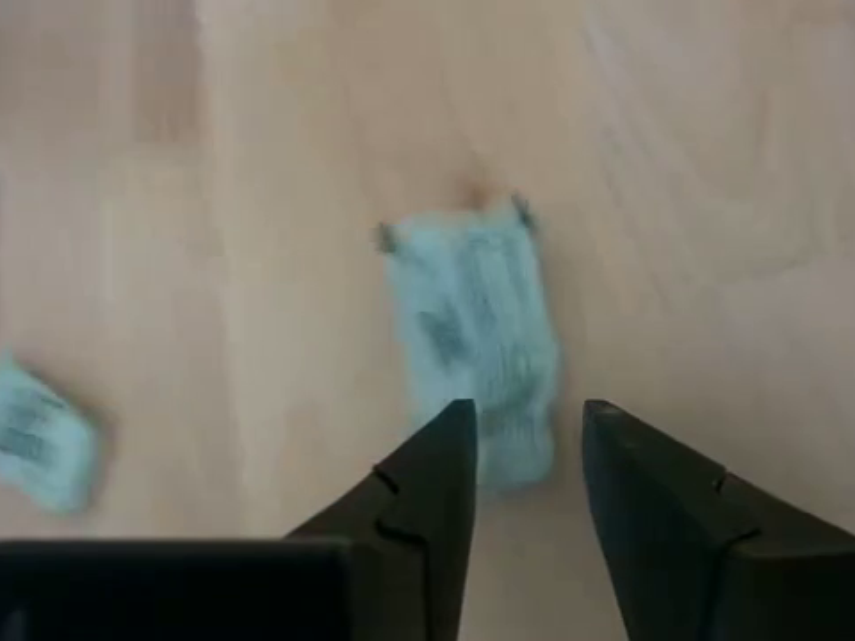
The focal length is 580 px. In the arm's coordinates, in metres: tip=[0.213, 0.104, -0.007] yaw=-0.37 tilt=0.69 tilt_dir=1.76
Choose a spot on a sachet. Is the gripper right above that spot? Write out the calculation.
Sachet: pixel (472, 339)
Where the gripper would land: (532, 421)
Offset right in the picture ≈ -0.012 m
Offset up in the picture ≈ 0.017 m
Picture right, in the arm's axes = (cos(yaw), sin(yaw)) = (cos(-0.37), sin(-0.37)) = (0.932, -0.362)
Picture up, in the arm's axes = (-sin(yaw), cos(yaw)) = (0.362, 0.932)
Move = offset right × picture right + offset up × picture up = -0.012 × (0.932, -0.362) + 0.017 × (0.362, 0.932) = (-0.005, 0.020) m
Goal = tip + move = (0.213, 0.104) + (-0.005, 0.020) = (0.208, 0.124) m
Distance to move = √((-0.005)² + 0.020²) = 0.021 m
Lined up (within 0.02 m)? 0.021 ≥ 0.02, so no
